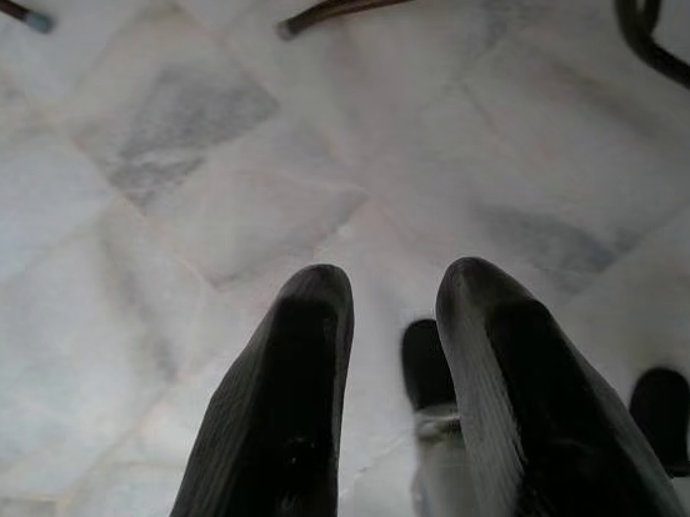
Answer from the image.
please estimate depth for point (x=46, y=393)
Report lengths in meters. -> 0.716 m.
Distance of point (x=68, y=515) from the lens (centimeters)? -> 70.2 cm.
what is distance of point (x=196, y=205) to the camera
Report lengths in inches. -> 27.9 in.
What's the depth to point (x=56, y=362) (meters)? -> 0.718 m.
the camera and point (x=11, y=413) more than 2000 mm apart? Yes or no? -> No.
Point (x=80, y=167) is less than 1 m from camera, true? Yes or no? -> Yes.
